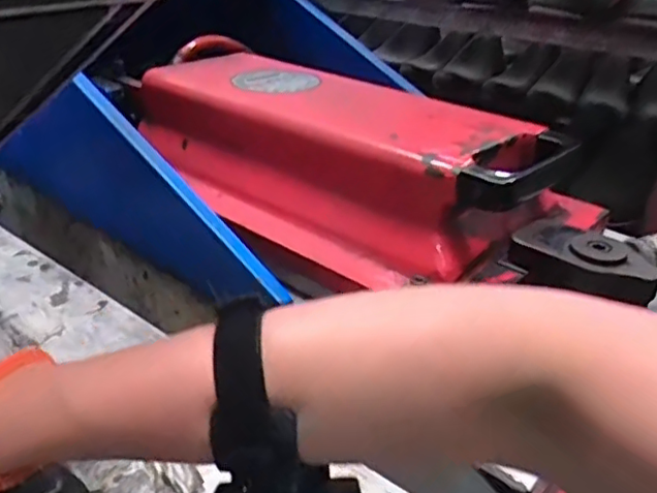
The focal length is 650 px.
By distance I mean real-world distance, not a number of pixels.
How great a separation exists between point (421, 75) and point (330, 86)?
1.690ft

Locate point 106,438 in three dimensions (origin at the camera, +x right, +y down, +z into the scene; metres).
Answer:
(-0.090, 0.078, 0.264)

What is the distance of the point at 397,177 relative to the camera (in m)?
0.52

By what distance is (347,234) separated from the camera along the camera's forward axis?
21.89 inches

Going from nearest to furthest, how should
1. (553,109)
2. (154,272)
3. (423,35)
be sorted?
(154,272) < (553,109) < (423,35)

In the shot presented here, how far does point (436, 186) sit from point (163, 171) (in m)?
0.24

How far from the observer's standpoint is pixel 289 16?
925 mm

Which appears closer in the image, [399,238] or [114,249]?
[399,238]

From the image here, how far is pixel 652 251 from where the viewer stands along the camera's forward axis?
20.40 inches

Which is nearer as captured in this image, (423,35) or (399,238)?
(399,238)

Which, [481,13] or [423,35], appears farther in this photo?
[423,35]

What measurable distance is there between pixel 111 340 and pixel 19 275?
15.0 centimetres

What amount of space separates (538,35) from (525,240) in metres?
0.33

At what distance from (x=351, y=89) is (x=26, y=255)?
36.5 cm

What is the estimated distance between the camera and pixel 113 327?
1.730 ft

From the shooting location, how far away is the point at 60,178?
2.289ft

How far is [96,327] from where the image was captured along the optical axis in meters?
0.53

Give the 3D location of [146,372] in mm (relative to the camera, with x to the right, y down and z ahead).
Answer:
(-75, 52, 266)

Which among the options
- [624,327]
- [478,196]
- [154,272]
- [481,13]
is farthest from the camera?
[481,13]

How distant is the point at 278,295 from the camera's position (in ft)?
1.67

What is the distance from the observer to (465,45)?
114.1cm

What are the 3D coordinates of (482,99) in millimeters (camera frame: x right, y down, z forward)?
(289, -274, 1204)

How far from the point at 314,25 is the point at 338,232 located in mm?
441
